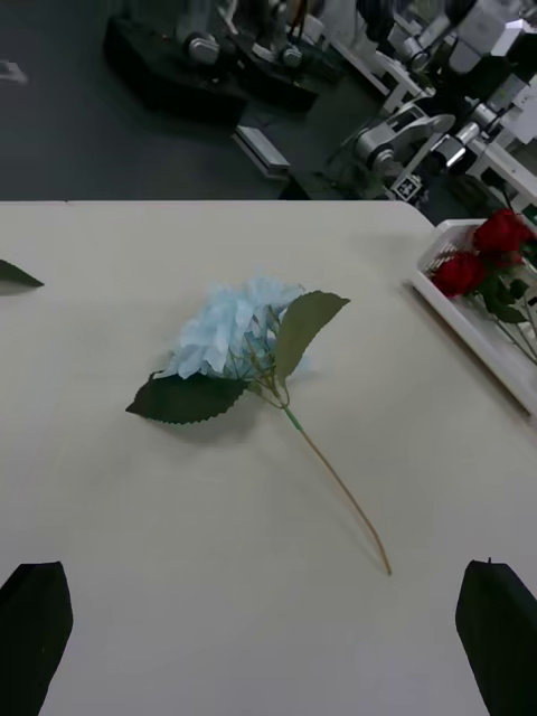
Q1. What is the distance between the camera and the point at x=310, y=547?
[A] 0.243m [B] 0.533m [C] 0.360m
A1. C

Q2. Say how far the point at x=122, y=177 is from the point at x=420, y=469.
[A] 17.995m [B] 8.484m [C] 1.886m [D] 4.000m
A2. C

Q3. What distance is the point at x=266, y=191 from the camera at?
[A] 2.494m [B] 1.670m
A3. A

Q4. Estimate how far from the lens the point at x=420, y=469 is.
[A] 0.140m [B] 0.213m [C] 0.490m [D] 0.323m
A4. C

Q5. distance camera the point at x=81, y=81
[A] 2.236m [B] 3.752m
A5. A

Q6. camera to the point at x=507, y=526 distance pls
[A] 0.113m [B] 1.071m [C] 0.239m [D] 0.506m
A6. D

